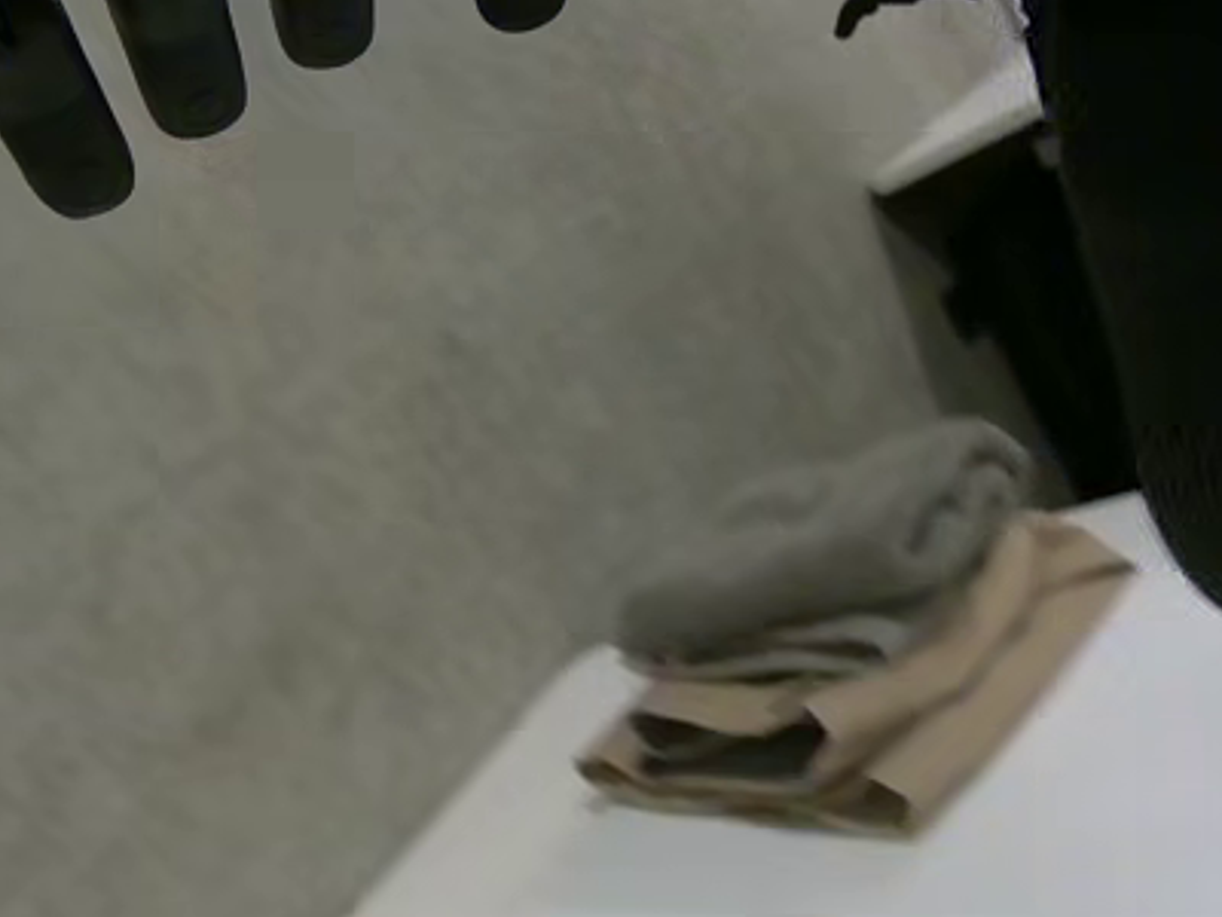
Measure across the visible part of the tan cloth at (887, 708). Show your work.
Actual span ≈ 25.0 cm
Opposite edges: (675, 806), (1108, 608)
Apparent span = √((1108 − 675)² + (806 − 608)²) = 476 px
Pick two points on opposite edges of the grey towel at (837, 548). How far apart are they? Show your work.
Actual span ≈ 22.5 cm
Opposite edges: (622, 615), (1025, 491)
Apparent span = √((1025 − 622)² + (615 − 491)²) = 422 px
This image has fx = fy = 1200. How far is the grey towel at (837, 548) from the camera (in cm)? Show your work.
Distance = focal length × actual span / apparent span = 1200 × 22.5 / 422 = 64.0 cm
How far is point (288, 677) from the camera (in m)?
0.80
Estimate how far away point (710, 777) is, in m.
0.63
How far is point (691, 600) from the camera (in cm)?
64.6
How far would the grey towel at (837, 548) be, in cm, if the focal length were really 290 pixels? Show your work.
Distance = focal length × actual span / apparent span = 290 × 22.5 / 422 = 15.5 cm
